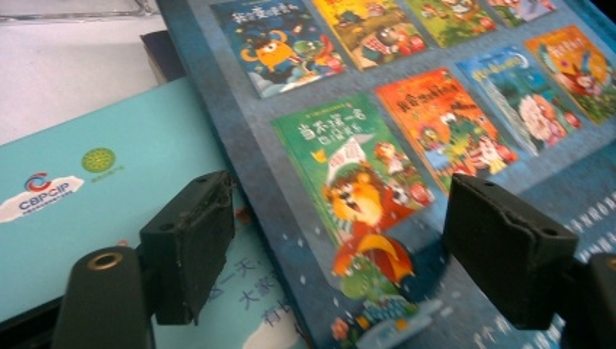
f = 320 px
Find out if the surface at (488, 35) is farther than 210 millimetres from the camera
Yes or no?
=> no
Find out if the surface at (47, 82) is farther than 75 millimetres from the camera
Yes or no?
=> yes
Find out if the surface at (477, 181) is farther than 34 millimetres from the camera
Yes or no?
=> yes
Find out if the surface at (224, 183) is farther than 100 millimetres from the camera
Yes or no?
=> no
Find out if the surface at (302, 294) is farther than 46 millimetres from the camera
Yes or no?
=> yes
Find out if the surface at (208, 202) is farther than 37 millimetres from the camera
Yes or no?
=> yes
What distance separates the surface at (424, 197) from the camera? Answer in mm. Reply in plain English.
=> The depth is 113 millimetres.
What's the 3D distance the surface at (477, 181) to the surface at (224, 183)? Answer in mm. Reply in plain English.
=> I get 69 millimetres.
